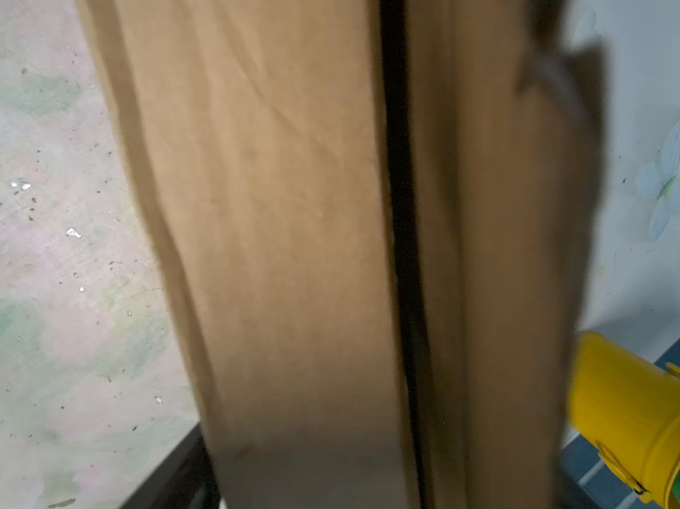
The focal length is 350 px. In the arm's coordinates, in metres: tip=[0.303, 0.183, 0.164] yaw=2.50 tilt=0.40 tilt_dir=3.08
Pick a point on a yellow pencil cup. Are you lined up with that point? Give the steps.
Yellow pencil cup: at (642, 414)
Going straight down, the gripper lands at: (269, 251)
Offset right in the image ≈ 0.288 m
Offset up in the image ≈ -0.141 m
Image right, in the arm's axes = (cos(yaw), sin(yaw)) = (cos(2.50), sin(2.50)) = (-0.801, 0.598)
Image up, in the arm's axes = (-sin(yaw), cos(yaw)) = (-0.598, -0.801)
Move = offset right × image right + offset up × image up = 0.288 × (-0.801, 0.598) + (-0.141) × (-0.598, -0.801) = (-0.146, 0.285) m
Goal = tip + move = (0.303, 0.183) + (-0.146, 0.285) = (0.157, 0.468) m
Length of the move = √((-0.146)² + 0.285²) = 0.320 m
Lined up (within 0.02 m)? 0.320 ≥ 0.02, so no
